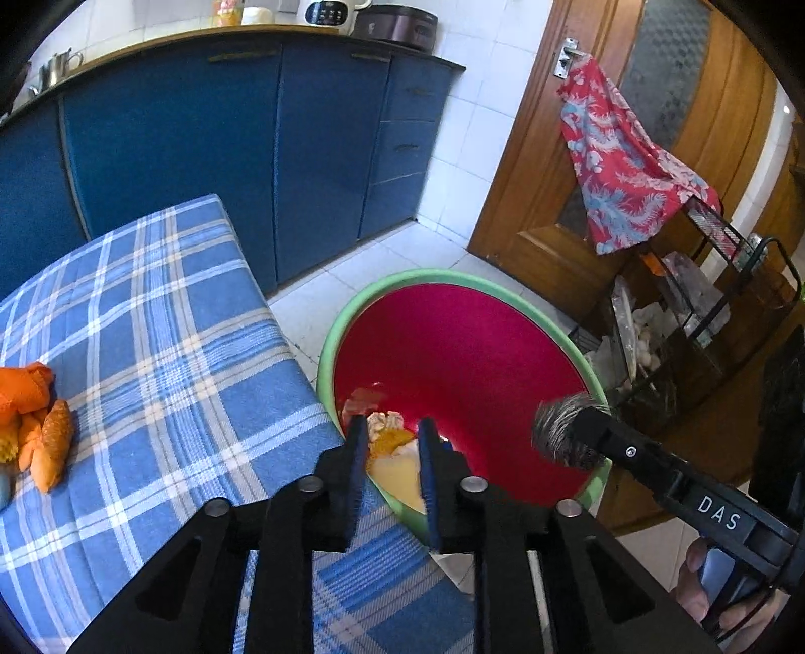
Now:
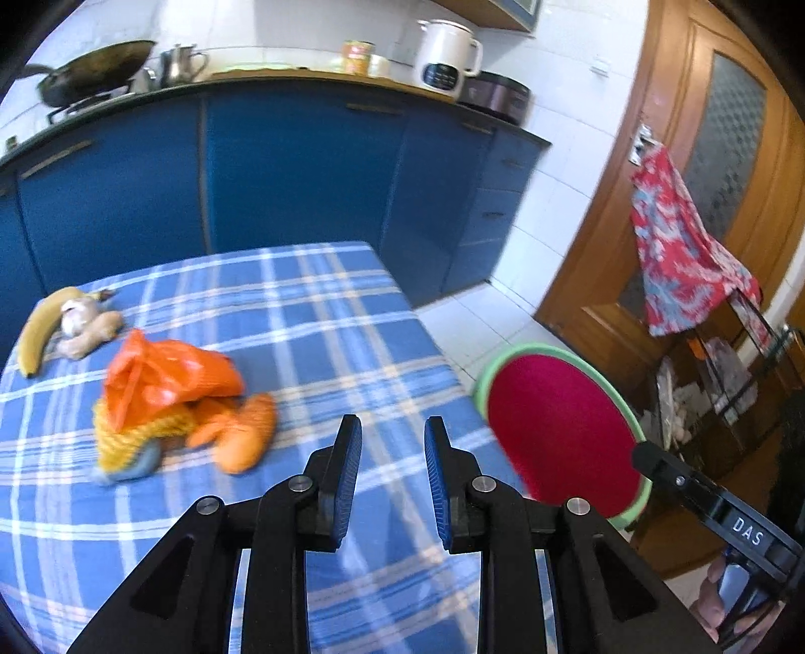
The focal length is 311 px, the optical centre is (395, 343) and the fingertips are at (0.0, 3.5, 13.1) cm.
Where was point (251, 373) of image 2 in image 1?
[67, 377]
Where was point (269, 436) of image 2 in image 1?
[60, 450]
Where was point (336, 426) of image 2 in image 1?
[124, 427]
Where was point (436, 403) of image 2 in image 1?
[242, 377]
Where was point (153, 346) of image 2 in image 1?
out of view
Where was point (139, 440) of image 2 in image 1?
out of view
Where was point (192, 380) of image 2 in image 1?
out of view
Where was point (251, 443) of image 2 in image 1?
[45, 461]
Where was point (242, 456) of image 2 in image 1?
[44, 475]
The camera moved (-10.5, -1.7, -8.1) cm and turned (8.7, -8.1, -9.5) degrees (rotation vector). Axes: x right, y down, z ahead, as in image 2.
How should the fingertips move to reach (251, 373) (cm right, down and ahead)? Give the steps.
Match in image 1: (67, 377)
Lens distortion: too large to triangulate
Depth ≈ 24.0 cm
Right of the camera ≈ -12.1 cm
Down from the camera ≈ 2.4 cm
From the fingertips = (right, down, depth) − fingertips = (-12.1, 2.4, 24.0) − (0.0, 3.5, 13.1) = (-12.1, -1.1, 10.9) cm
Would closing now pinch that exact spot? no
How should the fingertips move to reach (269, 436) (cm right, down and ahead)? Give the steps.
Match in image 1: (60, 450)
Lens distortion: too large to triangulate
Depth ≈ 18.8 cm
Right of the camera ≈ -8.4 cm
Down from the camera ≈ 6.1 cm
From the fingertips = (right, down, depth) − fingertips = (-8.4, 6.1, 18.8) − (0.0, 3.5, 13.1) = (-8.4, 2.6, 5.7) cm
Would closing now pinch that exact spot? no
